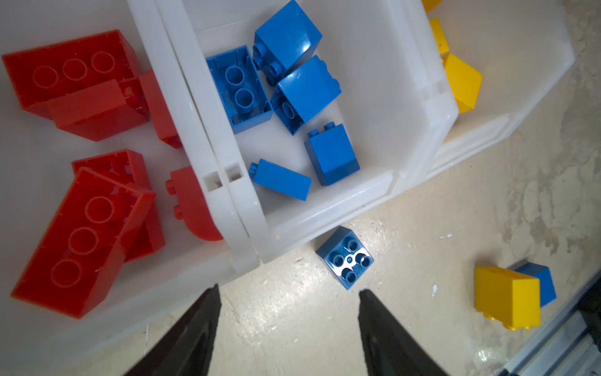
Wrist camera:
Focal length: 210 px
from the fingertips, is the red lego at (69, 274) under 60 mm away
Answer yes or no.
no
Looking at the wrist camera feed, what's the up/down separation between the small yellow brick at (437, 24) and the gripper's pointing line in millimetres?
123 mm up
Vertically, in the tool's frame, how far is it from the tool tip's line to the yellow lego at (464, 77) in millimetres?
82 mm up
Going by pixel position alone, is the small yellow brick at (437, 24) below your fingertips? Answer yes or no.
no
